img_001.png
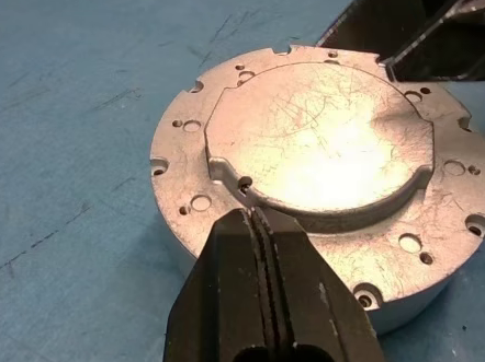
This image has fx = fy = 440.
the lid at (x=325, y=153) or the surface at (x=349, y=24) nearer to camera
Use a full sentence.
The lid at (x=325, y=153) and the surface at (x=349, y=24) differ in depth, and the closer of them is the lid at (x=325, y=153).

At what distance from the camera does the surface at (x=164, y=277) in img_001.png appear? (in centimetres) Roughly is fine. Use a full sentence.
In camera coordinates, the surface at (x=164, y=277) in img_001.png has a depth of 14 cm.

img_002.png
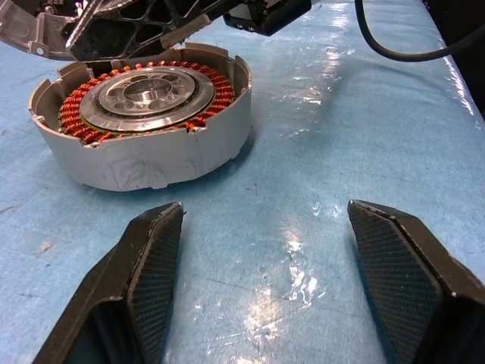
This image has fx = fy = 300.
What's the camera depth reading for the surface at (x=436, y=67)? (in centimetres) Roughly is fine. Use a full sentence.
By my estimate, the surface at (x=436, y=67) is 23 cm from the camera.

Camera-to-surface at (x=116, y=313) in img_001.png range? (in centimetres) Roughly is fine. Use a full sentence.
The camera depth at the surface at (x=116, y=313) in img_001.png is 13 cm.

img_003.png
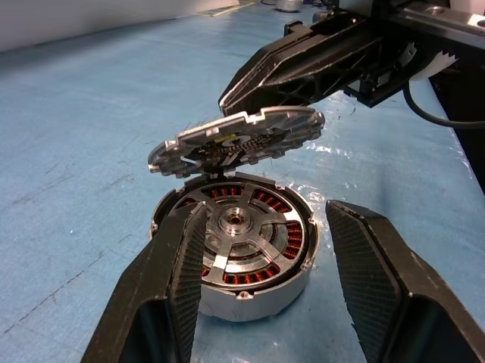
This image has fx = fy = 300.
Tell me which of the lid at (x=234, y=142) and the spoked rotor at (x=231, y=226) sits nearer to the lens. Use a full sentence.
In the depth comparison of the lid at (x=234, y=142) and the spoked rotor at (x=231, y=226), the closer one is the lid.

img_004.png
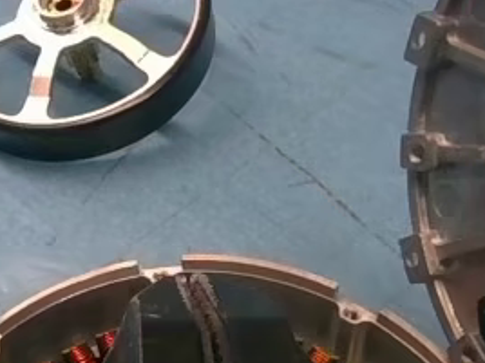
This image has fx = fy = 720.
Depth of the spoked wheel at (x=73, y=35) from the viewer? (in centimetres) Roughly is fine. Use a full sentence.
From the lens, the spoked wheel at (x=73, y=35) is about 20 cm away.

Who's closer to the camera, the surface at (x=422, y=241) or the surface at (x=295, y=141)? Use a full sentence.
Between the surface at (x=422, y=241) and the surface at (x=295, y=141), the one that comes first in depth is the surface at (x=422, y=241).

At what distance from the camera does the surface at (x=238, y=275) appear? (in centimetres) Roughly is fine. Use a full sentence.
In this image, the depth of the surface at (x=238, y=275) is roughly 13 cm.

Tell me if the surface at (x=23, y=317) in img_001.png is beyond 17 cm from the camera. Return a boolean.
false

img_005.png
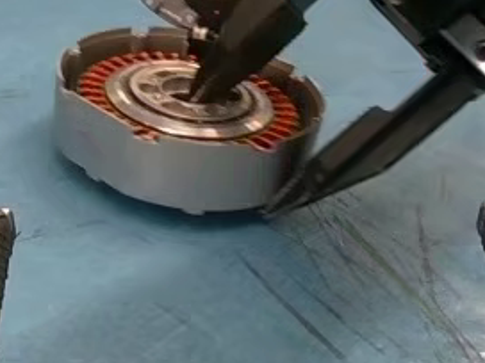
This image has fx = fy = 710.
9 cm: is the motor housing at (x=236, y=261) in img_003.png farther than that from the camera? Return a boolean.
true

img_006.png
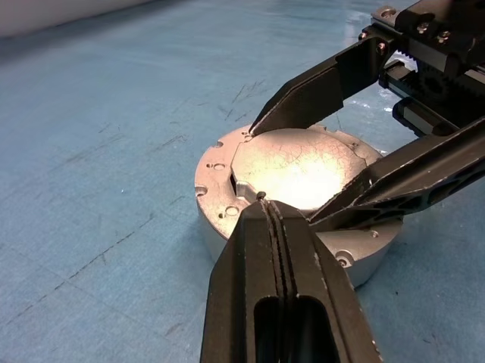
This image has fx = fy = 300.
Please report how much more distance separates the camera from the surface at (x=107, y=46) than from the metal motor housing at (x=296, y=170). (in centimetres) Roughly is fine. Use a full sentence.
Behind the metal motor housing at (x=296, y=170), at a greater camera distance, sits the surface at (x=107, y=46), by 27 cm.

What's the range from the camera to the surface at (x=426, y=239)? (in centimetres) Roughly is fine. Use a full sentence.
From where the picture was taken, the surface at (x=426, y=239) is about 15 cm away.

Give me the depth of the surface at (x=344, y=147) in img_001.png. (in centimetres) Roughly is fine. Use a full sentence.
The image puts the surface at (x=344, y=147) in img_001.png at a depth of 12 cm.

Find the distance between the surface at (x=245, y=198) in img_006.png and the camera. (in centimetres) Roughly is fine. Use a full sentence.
Measured from the camera, the surface at (x=245, y=198) in img_006.png is 13 cm away.

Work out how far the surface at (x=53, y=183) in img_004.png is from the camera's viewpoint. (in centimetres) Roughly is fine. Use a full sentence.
The camera is separated from the surface at (x=53, y=183) in img_004.png by 19 cm.

